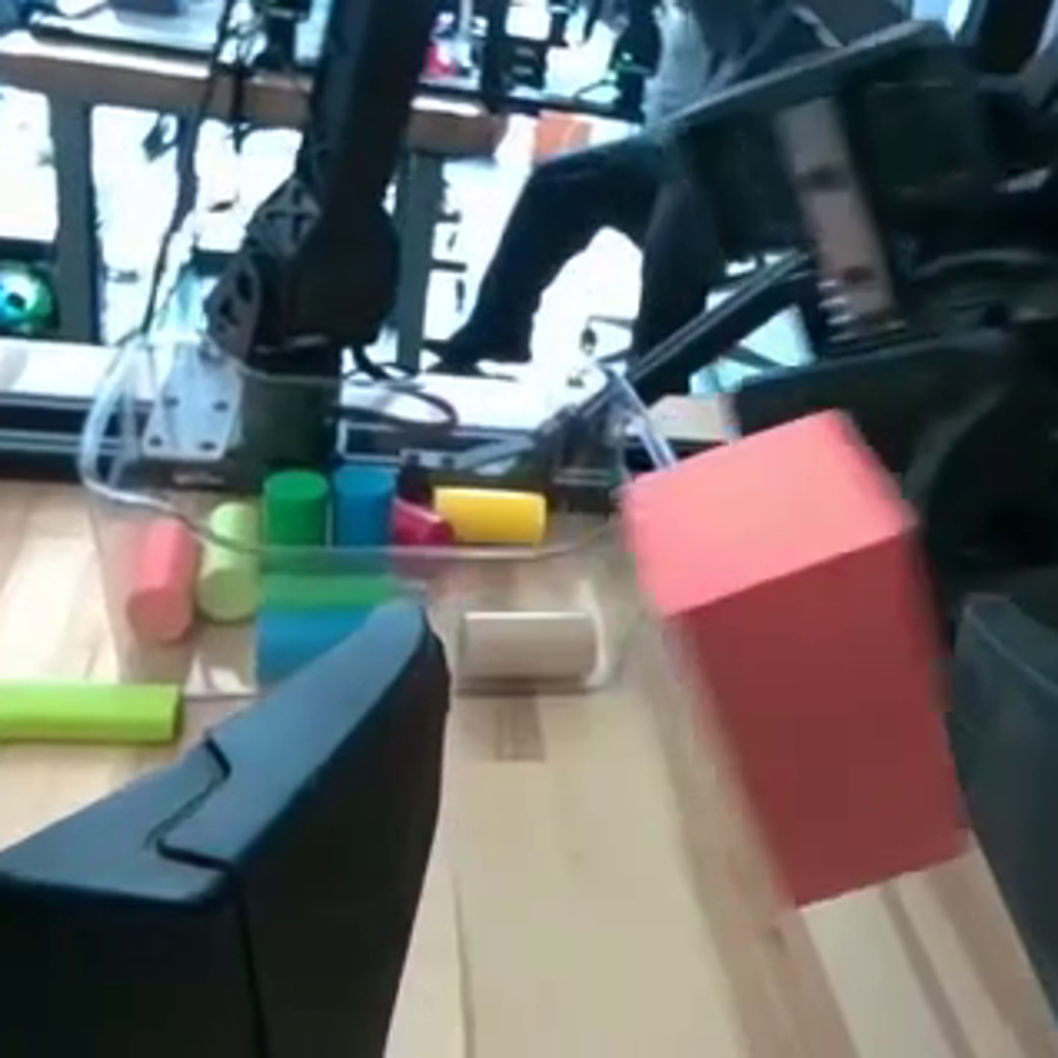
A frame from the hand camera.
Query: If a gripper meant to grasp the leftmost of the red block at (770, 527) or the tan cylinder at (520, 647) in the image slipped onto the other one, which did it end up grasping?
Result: the red block
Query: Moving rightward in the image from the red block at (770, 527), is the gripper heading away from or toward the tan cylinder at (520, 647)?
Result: away from
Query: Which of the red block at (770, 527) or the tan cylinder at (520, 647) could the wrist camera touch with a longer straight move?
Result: the tan cylinder
